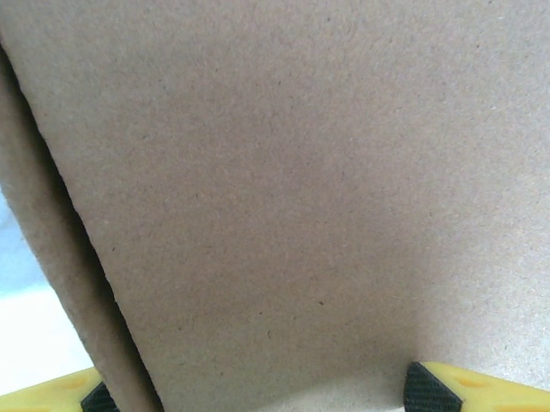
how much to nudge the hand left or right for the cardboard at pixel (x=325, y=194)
Roughly 1.0 cm right for the cardboard at pixel (x=325, y=194).
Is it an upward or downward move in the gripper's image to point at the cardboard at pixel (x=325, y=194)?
Up, in the camera frame.
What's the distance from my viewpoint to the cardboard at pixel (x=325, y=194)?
About 7.4 cm.
